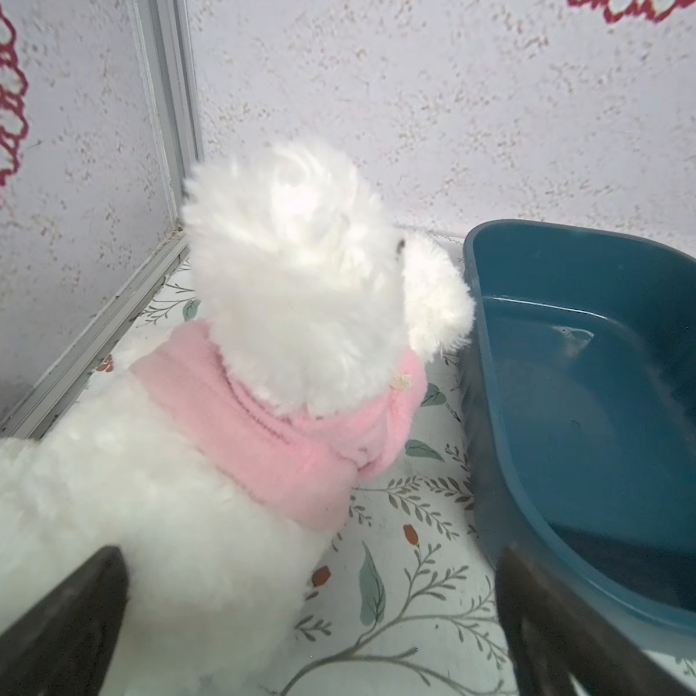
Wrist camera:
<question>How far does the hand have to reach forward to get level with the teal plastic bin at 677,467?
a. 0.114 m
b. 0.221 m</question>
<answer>a. 0.114 m</answer>
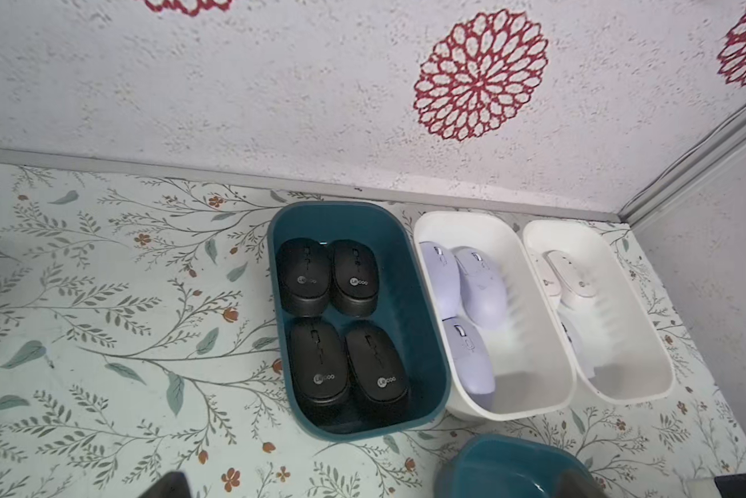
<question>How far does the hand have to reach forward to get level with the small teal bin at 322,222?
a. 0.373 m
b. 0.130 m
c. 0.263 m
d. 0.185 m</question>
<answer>a. 0.373 m</answer>
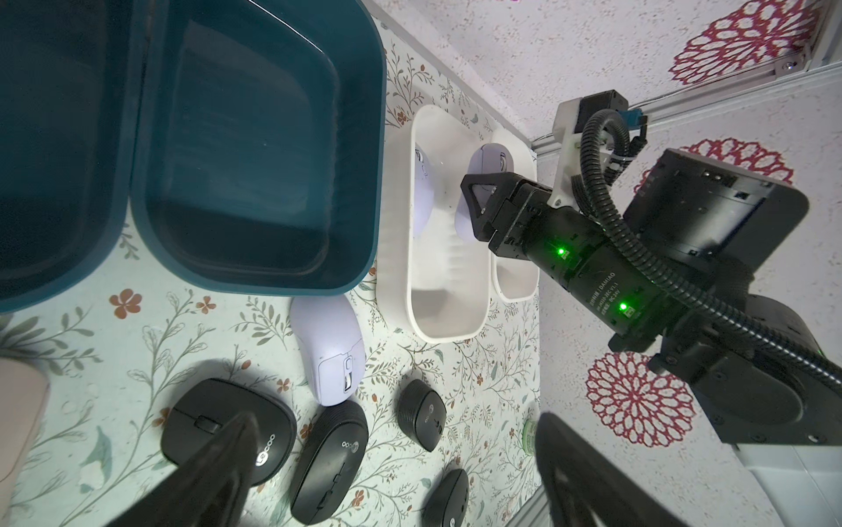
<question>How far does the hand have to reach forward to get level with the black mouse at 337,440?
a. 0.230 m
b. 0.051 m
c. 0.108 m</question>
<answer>c. 0.108 m</answer>
